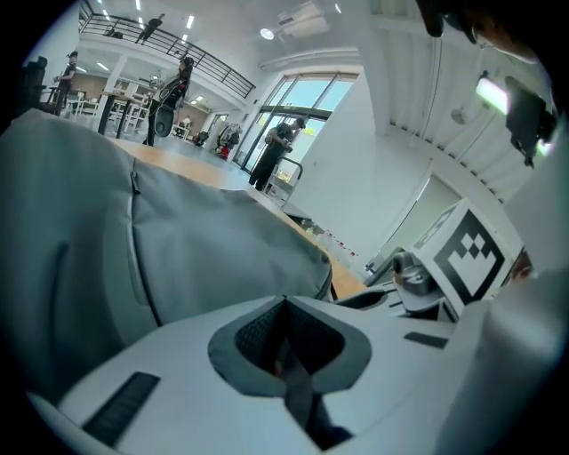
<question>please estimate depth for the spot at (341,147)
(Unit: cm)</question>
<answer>242.8</answer>
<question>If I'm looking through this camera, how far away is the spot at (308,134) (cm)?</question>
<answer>322.1</answer>
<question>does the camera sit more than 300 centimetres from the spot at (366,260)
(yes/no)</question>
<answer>no</answer>
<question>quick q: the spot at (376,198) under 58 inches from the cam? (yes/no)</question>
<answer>no</answer>
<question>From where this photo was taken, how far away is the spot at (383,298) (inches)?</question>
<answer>4.1</answer>
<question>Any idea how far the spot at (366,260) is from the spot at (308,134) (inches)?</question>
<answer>136.1</answer>
